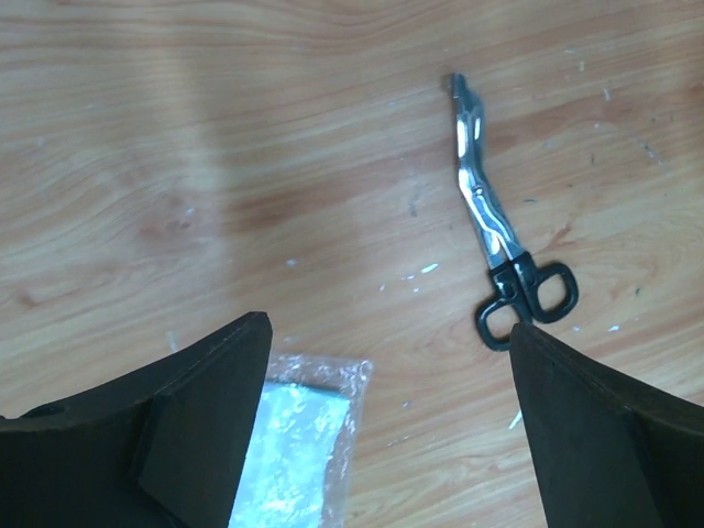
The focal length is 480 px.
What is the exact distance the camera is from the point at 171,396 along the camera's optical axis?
8.7 centimetres

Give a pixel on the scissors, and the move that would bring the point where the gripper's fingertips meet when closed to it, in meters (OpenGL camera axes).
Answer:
(493, 220), offset (0.062, 0.042, -0.092)

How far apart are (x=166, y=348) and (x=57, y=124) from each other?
107 mm

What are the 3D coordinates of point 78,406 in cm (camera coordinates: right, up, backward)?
(-4.4, -2.3, -7.9)

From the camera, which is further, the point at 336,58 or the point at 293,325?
the point at 293,325

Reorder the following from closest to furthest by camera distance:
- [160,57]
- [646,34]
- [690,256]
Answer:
[160,57] → [646,34] → [690,256]

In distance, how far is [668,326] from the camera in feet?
0.91

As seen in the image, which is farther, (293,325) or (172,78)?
(293,325)

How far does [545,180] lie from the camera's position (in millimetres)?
243

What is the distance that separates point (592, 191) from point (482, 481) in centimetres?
18.4

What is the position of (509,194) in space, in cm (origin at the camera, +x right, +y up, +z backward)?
(8.2, 3.6, -24.1)

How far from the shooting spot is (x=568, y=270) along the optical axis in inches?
9.96

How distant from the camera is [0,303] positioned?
0.22 meters

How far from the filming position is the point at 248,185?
8.72 inches

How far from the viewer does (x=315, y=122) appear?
219 millimetres

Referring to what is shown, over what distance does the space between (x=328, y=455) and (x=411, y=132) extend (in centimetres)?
17.4

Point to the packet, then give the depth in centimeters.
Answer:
[300,440], 25.2 centimeters

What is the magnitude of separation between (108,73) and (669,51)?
0.27 meters

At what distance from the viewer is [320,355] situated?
0.812ft
